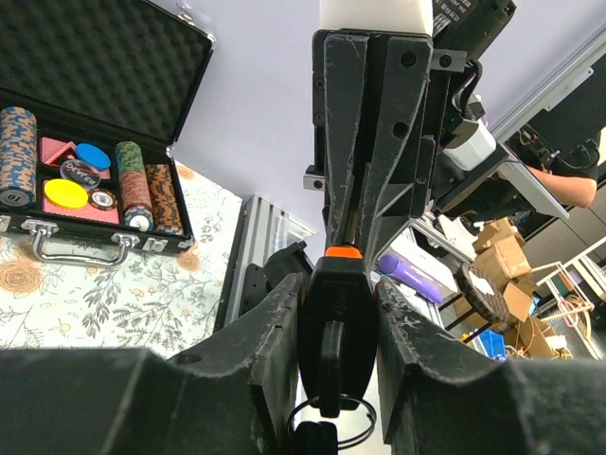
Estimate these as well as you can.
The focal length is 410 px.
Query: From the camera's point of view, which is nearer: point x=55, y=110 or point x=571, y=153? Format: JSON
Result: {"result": "point x=55, y=110"}
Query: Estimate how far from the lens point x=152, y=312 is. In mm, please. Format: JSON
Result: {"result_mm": 556}
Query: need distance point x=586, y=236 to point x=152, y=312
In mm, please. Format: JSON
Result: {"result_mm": 4759}
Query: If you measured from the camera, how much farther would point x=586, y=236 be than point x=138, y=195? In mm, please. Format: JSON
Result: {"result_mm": 3433}
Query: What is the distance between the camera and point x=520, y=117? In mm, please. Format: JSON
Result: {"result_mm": 761}
